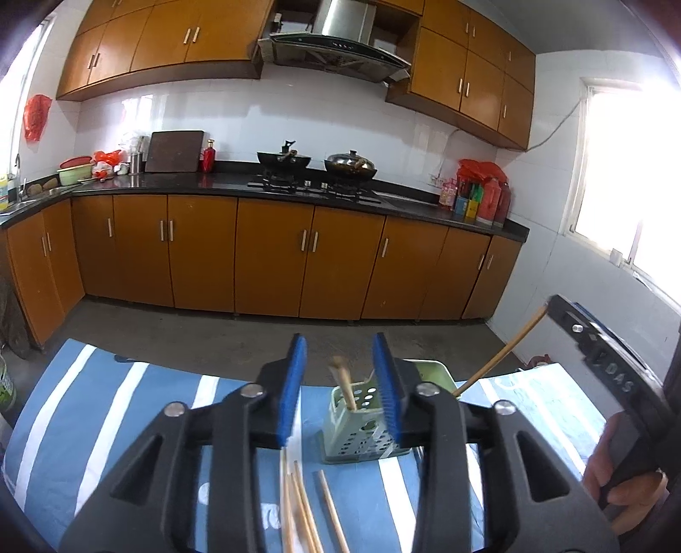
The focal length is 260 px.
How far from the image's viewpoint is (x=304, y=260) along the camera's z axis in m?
1.389

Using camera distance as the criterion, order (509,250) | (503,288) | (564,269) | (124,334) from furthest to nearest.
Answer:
(503,288) > (509,250) > (564,269) > (124,334)

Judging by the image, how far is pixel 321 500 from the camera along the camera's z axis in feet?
0.756

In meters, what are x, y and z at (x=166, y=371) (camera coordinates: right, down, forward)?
(-0.287, 0.155, 0.344)

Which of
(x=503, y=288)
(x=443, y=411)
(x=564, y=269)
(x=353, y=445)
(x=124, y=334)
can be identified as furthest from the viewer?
(x=503, y=288)

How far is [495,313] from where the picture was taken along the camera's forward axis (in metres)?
1.900

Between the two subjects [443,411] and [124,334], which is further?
[124,334]

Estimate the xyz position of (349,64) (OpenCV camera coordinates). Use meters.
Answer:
(0.059, -1.304, 1.201)

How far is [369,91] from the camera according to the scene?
1.516m

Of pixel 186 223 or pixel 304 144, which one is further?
pixel 304 144

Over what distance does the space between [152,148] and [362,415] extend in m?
2.009

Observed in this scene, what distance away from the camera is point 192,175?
4.479 feet

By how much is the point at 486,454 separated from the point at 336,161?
1.534 metres

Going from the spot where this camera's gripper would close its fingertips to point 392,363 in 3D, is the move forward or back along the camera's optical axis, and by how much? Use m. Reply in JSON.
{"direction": "back", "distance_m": 0.031}

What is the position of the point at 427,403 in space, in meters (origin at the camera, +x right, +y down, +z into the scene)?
(0.029, 0.041, 0.075)

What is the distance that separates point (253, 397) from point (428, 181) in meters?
2.127

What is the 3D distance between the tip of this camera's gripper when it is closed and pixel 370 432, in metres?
0.183

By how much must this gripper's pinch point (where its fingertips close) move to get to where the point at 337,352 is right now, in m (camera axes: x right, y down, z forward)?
(-0.012, 0.380, 1.289)

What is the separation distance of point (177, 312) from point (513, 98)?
9.298 feet

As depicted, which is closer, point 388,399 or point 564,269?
point 388,399

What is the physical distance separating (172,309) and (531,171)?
277.1cm

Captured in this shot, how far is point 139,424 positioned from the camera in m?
0.242

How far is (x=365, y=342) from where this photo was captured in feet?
5.050

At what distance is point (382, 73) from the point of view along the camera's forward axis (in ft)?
4.238

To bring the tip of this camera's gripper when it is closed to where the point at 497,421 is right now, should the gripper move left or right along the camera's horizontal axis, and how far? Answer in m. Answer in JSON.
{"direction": "right", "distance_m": 0.051}

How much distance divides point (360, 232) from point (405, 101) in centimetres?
102.1

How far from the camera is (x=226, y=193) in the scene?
3.754 feet
